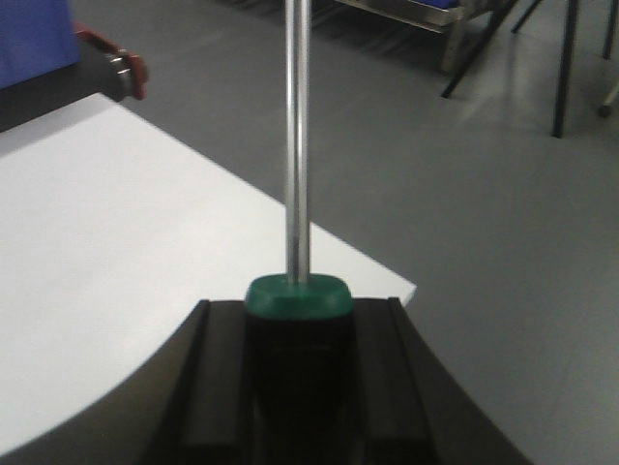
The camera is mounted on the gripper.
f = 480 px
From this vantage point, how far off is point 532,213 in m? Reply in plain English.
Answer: Measured from the camera, point 532,213 is 1.80 metres away.
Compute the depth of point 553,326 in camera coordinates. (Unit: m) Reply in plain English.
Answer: Looking through the camera, point 553,326 is about 1.44 metres away.
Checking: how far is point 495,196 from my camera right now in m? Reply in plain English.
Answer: Looking through the camera, point 495,196 is about 1.86 metres away.
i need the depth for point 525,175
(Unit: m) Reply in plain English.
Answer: Point 525,175 is at a depth of 1.96 metres.
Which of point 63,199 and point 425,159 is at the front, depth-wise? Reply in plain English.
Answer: In this photo, of point 63,199 and point 425,159, the one closer to the camera is point 63,199.
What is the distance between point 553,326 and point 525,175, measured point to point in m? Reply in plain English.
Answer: Point 553,326 and point 525,175 are 0.74 metres apart.
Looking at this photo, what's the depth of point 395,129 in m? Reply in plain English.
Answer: The estimated depth of point 395,129 from the camera is 2.19 metres.
